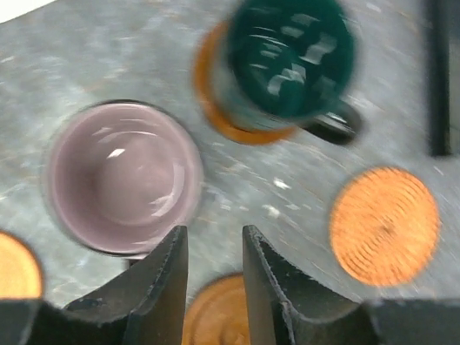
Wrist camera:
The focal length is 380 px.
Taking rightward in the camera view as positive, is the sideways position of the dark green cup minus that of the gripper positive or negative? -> positive
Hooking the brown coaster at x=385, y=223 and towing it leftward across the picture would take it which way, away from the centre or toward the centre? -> toward the centre
